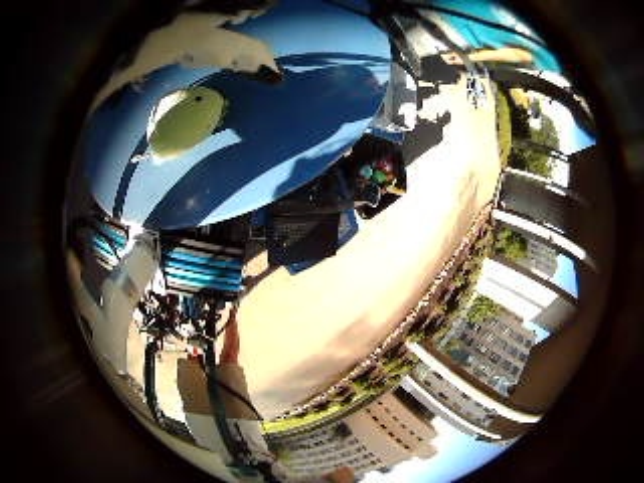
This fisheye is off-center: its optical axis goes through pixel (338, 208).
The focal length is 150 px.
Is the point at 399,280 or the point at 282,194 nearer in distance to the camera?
the point at 282,194

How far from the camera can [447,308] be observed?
164.21 inches

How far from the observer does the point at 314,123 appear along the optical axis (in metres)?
0.29

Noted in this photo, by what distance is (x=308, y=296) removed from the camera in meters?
1.53

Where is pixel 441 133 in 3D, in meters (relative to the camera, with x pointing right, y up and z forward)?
(1.700, 1.444, 1.890)

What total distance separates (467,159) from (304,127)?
4.34 metres

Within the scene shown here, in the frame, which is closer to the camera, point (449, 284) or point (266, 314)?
point (266, 314)

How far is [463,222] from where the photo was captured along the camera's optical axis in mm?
3631

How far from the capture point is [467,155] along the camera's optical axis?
8.828 ft

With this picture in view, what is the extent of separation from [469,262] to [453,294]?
4.355 feet

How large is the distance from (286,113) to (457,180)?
372.2 cm

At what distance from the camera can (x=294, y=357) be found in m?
1.73

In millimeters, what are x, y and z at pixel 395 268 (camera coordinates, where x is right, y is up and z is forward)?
(934, -721, 2254)

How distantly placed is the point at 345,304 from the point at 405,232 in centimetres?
132.9

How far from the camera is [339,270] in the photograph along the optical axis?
163.9 cm

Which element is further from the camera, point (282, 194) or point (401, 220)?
point (401, 220)

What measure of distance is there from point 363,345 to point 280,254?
331.3 centimetres

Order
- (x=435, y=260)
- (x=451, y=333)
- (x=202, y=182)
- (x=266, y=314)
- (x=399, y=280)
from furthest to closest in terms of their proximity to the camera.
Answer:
(x=451, y=333) → (x=435, y=260) → (x=399, y=280) → (x=266, y=314) → (x=202, y=182)

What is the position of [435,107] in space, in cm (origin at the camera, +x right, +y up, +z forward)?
(146.8, 171.0, 160.9)

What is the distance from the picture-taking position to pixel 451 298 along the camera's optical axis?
4.25 metres

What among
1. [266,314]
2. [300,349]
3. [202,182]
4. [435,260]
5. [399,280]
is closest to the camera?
[202,182]

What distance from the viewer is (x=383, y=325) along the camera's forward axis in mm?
2771

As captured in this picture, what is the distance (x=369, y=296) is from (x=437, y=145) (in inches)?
100.98
